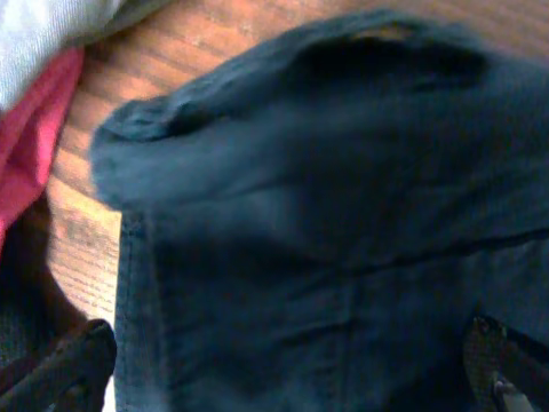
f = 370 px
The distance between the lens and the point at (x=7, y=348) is 11.4 cm.
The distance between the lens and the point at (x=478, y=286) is 12.1 cm.
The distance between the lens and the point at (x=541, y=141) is 11.7 cm.
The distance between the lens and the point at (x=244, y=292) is 12.8 cm.
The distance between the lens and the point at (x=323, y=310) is 12.6 cm.
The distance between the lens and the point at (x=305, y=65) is 12.2 cm.
